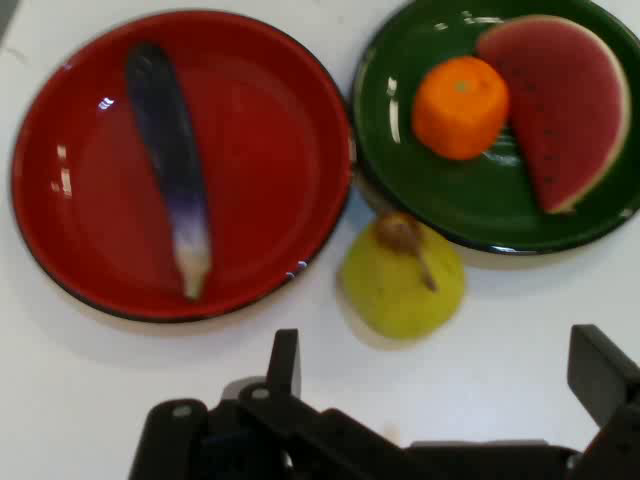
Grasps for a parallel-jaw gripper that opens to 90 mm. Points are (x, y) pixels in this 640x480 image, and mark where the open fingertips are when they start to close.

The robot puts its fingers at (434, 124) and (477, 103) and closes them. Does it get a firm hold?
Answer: No

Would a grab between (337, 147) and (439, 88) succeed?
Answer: No

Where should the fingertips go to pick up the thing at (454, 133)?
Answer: [[400, 102], [516, 131]]

